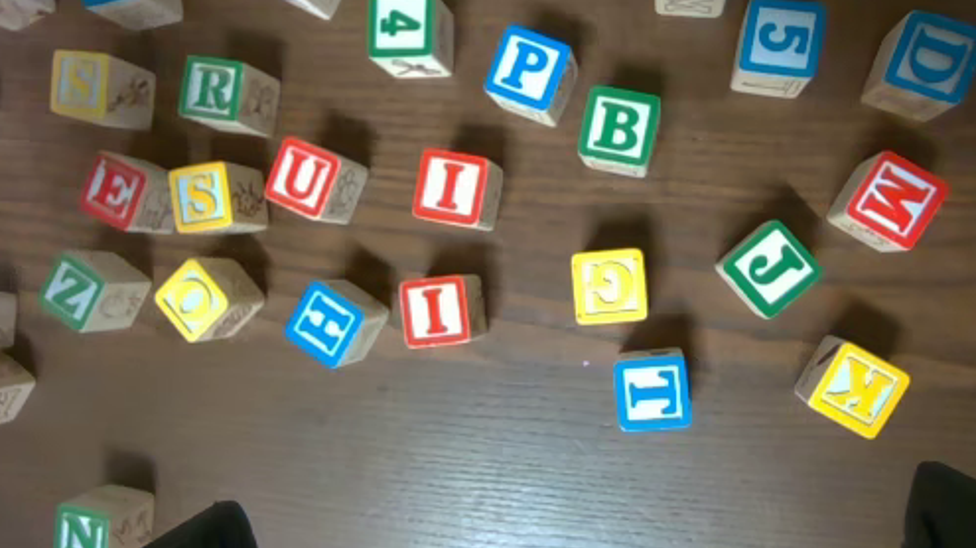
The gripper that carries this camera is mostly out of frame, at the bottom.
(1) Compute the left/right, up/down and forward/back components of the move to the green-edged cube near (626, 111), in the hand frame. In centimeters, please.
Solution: 2.6 centimetres right; 3.3 centimetres up; 20.3 centimetres forward
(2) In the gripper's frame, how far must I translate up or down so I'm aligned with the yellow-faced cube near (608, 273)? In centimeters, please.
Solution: 2.9 centimetres down
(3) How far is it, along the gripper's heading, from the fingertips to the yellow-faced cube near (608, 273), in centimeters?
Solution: roughly 17.9 centimetres
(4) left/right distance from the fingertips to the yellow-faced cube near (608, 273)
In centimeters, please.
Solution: 1.9 centimetres right
